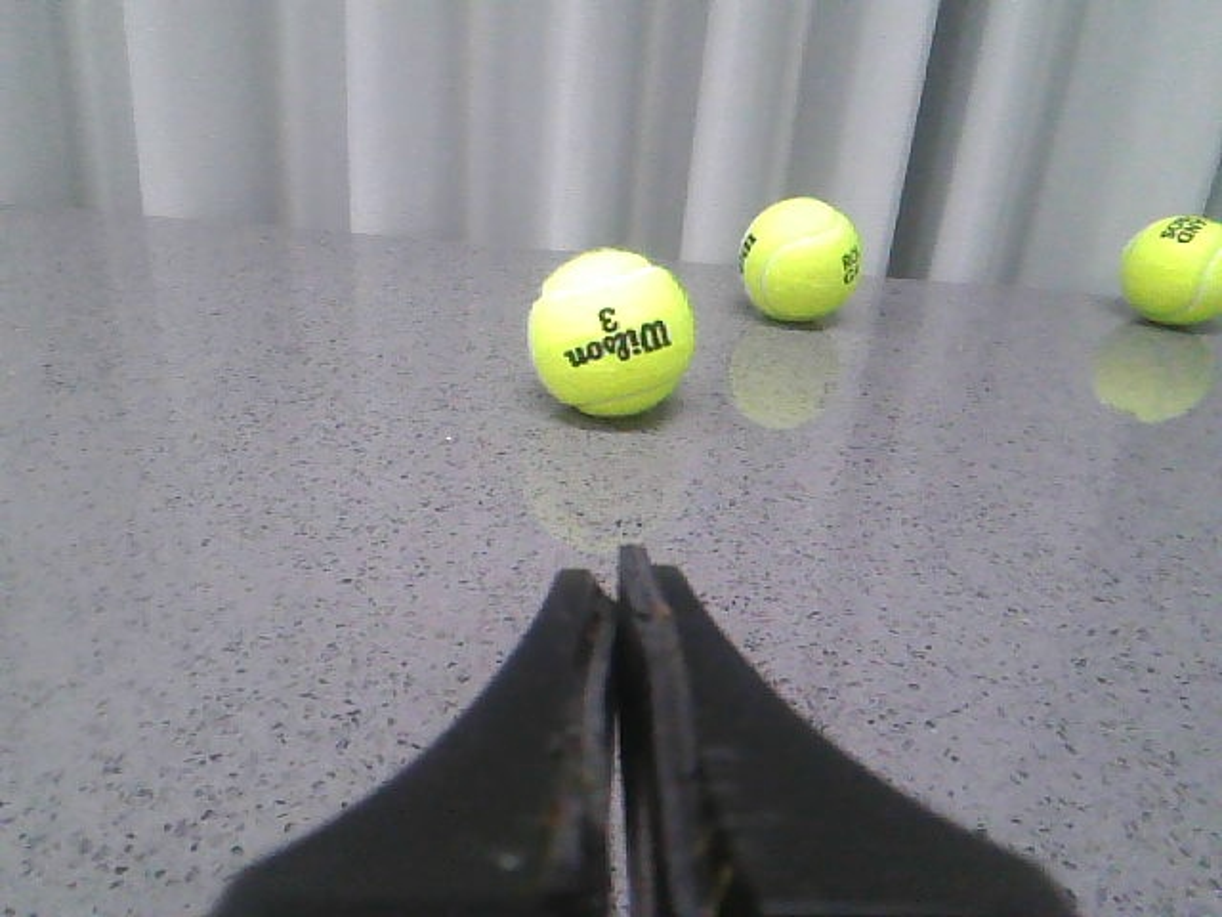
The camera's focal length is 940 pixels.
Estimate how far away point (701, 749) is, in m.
0.072
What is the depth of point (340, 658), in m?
0.237
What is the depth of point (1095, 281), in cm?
64.1
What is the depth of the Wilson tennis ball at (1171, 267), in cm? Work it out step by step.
Actual size ~ 6.4 cm
Edge pixels: (1171, 216), (1171, 323)
Size in pixels = 323 - 216 = 107 px
Distance = focal length * actual size / size in pixels = 940 * 6.4 / 107 = 56.2 cm
